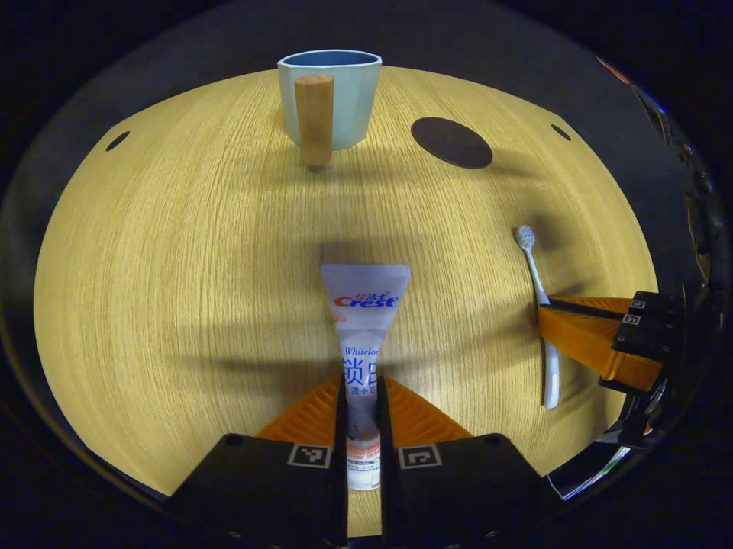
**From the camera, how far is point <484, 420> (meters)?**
0.168

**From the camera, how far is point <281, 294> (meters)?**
0.176

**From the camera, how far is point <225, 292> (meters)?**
0.170

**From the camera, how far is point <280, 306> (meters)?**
0.174

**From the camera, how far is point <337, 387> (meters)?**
0.111

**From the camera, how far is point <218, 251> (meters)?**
0.177

